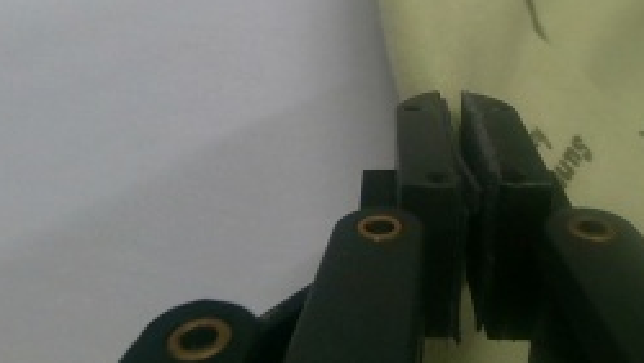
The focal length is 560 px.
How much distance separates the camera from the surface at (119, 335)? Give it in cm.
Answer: 11.5 centimeters
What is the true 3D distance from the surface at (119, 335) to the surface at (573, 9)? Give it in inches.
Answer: 5.8 inches
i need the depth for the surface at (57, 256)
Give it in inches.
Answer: 4.7 inches
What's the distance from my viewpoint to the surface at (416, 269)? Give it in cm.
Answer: 6.6 centimeters
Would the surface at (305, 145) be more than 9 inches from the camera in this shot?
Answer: no
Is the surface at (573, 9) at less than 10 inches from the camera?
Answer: yes
